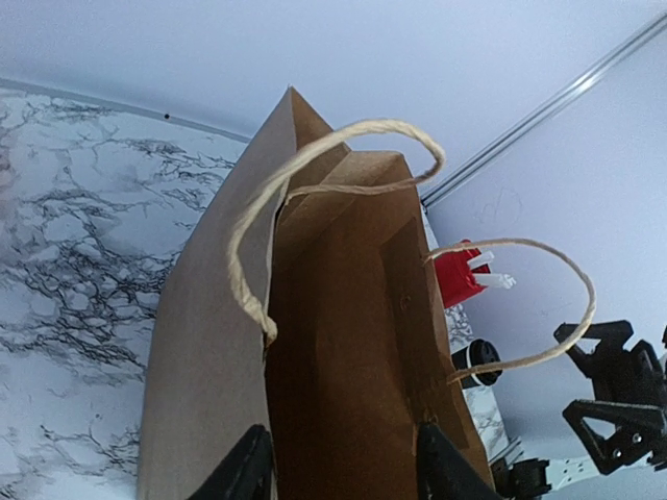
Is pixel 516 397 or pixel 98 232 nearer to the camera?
pixel 98 232

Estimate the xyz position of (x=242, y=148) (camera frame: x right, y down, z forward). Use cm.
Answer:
(-18.2, -20.2, 61.9)

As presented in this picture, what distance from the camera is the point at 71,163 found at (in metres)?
0.380

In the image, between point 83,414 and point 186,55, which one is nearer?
point 83,414

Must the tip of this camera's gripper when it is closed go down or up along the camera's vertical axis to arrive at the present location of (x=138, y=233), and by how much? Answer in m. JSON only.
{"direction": "up", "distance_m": 0.083}

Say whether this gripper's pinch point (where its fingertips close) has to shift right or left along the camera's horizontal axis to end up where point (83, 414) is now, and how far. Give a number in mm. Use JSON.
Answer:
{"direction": "left", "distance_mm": 262}

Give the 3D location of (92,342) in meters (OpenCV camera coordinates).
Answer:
(-0.270, 0.093, 0.311)

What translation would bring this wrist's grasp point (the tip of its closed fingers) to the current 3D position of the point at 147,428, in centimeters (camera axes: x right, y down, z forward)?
(-19.2, 11.7, 19.2)

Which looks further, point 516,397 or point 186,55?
point 516,397

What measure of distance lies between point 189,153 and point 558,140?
0.854 meters

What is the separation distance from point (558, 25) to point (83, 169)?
0.916 m

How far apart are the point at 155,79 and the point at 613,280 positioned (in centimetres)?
99.8

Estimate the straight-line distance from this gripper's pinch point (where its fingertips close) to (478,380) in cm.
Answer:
55.5

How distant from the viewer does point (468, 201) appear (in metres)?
0.953

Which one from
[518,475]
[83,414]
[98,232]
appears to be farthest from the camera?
[518,475]

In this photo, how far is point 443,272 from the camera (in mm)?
657

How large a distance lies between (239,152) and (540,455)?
3.195ft

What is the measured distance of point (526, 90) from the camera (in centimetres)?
71.0

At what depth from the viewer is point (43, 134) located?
362mm

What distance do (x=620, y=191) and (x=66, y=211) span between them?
3.400 ft

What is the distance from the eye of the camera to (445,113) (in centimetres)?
74.0

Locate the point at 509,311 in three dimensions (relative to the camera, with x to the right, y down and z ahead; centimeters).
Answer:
(43.0, 14.0, 82.0)

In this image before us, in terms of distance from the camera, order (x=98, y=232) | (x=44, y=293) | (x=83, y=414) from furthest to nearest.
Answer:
1. (x=98, y=232)
2. (x=44, y=293)
3. (x=83, y=414)

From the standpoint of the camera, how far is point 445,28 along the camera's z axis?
0.536m

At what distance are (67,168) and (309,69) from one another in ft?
1.406

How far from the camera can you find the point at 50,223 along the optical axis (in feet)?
1.085

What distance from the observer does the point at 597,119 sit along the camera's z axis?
670mm
